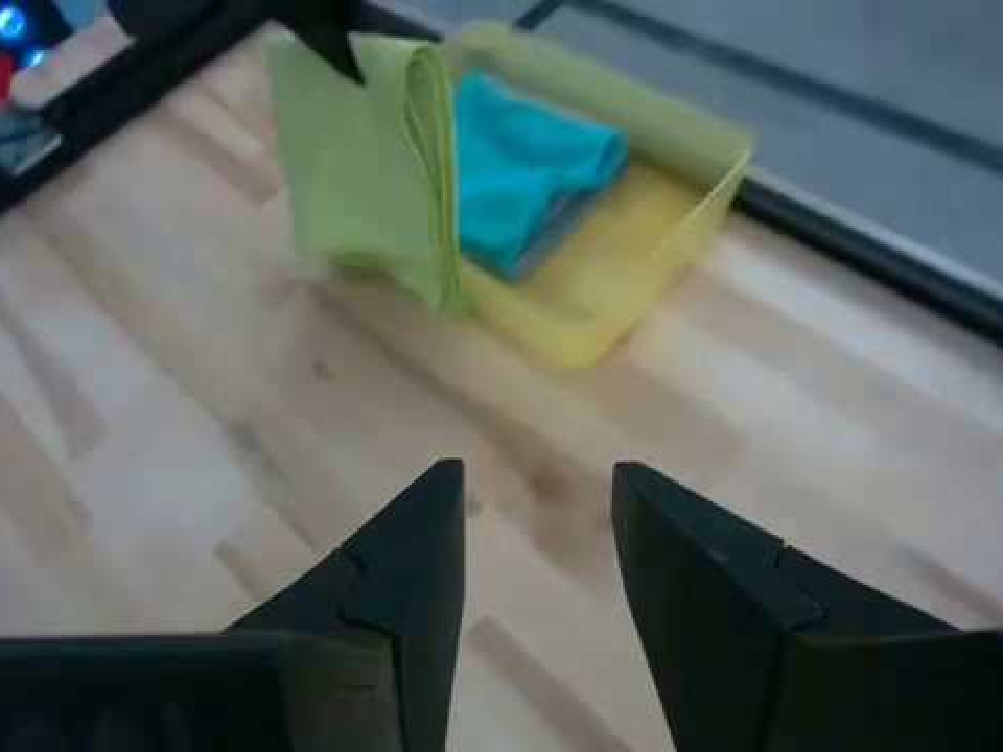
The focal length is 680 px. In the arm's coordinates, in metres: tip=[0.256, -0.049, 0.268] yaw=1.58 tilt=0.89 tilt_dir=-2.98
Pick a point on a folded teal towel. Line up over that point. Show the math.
Folded teal towel: at (529, 155)
Going straight down, the gripper lands at: (616, 671)
Error right in the picture ≈ -0.032 m
Error up in the picture ≈ 0.345 m
Picture right, in the arm's axes = (cos(yaw), sin(yaw)) = (cos(1.58), sin(1.58)) = (-0.009, 1.000)
Picture up, in the arm's axes = (-sin(yaw), cos(yaw)) = (-1.000, -0.009)
Move = error right · picture right + error up · picture up = -0.032 · (-0.009, 1.000) + 0.345 · (-1.000, -0.009) = (-0.345, -0.035) m
Target = tip + move = (0.256, -0.049) + (-0.345, -0.035) = (-0.089, -0.084) m
Distance to move = √((-0.345)² + (-0.035)²) = 0.347 m
Already lined up (within 0.02 m)? 0.347 ≥ 0.02, so no
